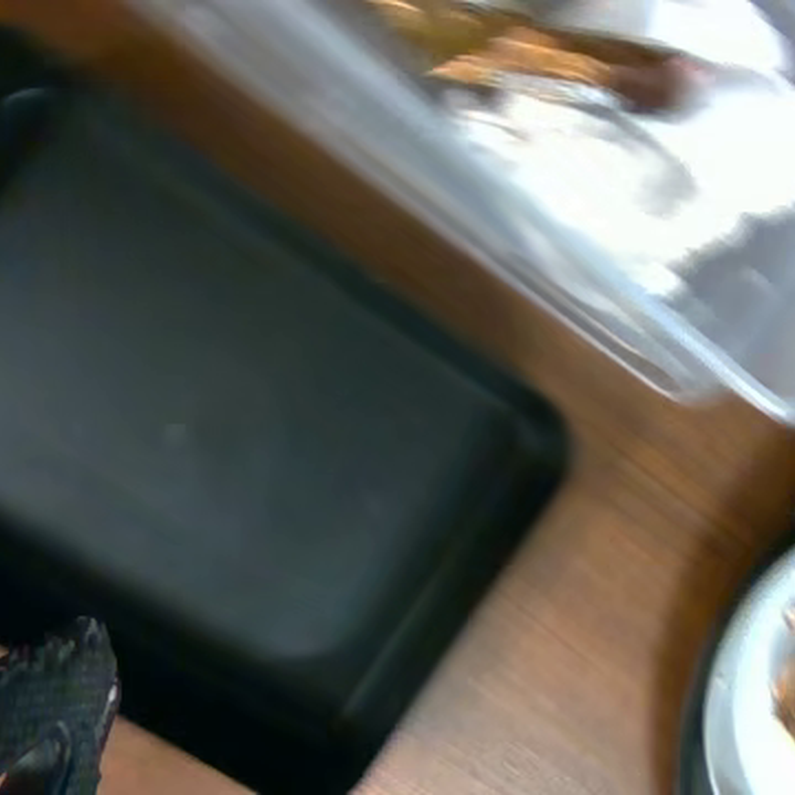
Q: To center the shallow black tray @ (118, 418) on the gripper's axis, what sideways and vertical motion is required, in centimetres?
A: 14.2 cm left, then 6.2 cm down.
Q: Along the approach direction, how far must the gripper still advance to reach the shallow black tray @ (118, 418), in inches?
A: 7.3 in.
